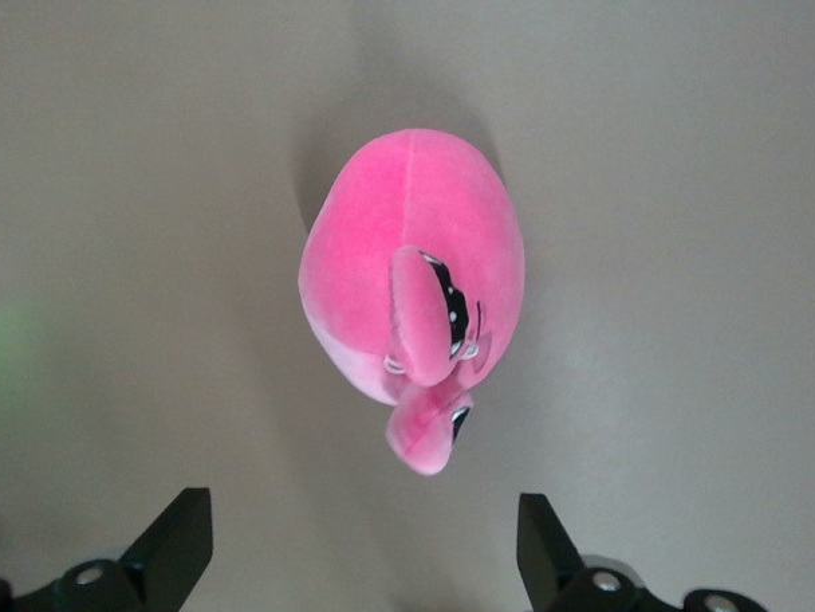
The end-effector-frame vertical offset from the gripper line to the pink toy comes out to 3.3 inches up.
The along-axis distance from the fingertips to the pink toy works out to 3.1 inches.
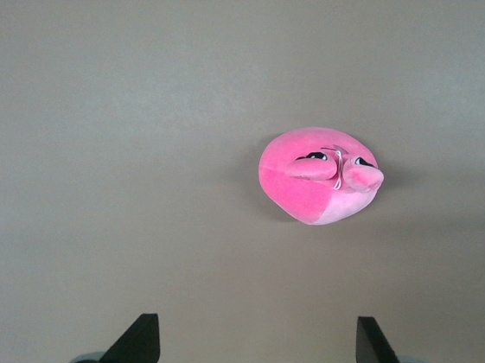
The end-effector-frame vertical offset from the gripper line to the pink toy comes out to 3.4 inches up.
The along-axis distance from the fingertips to the pink toy works out to 9.8 inches.
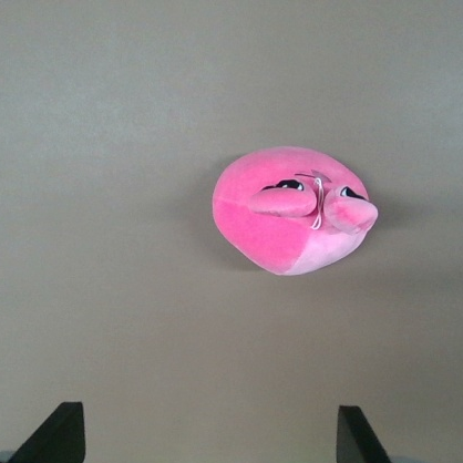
The end-effector-frame vertical offset from the gripper line to the pink toy comes out to 4.0 inches up.
The along-axis distance from the fingertips to the pink toy works out to 9.4 inches.
